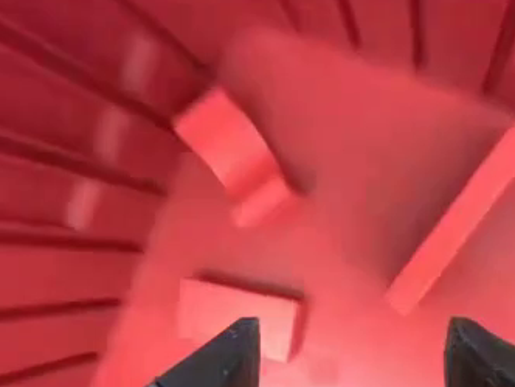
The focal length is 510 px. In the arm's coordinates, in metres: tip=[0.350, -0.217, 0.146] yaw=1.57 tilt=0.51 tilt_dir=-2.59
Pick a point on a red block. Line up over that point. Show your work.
Red block: pixel (511, 154)
Spot straight below the gripper: (416, 318)
Offset right in the image ≈ 0.042 m
Offset up in the image ≈ 0.067 m
Image right, in the arm's axes = (cos(yaw), sin(yaw)) = (cos(1.57), sin(1.57)) = (0.001, 1.000)
Image up, in the arm's axes = (-sin(yaw), cos(yaw)) = (-1.000, 0.001)
Move = offset right × image right + offset up × image up = 0.042 × (0.001, 1.000) + 0.067 × (-1.000, 0.001) = (-0.067, 0.042) m
New position = tip + move = (0.350, -0.217) + (-0.067, 0.042) = (0.283, -0.175) m
Distance to move = √((-0.067)² + 0.042²) = 0.079 m
Lined up already (within 0.02 m)? 0.079 ≥ 0.02, so no
